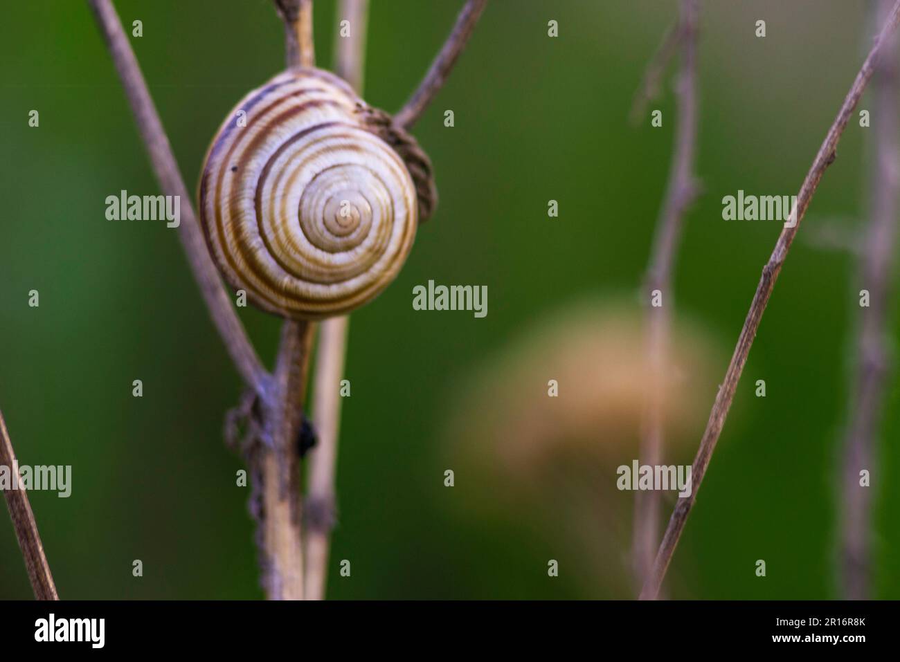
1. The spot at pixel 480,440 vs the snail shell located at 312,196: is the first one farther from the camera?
Yes
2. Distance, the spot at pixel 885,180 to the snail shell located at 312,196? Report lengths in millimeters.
Around 44 millimeters
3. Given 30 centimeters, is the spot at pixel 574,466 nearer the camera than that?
Yes
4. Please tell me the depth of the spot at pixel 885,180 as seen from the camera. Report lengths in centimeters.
Around 11.2 centimeters
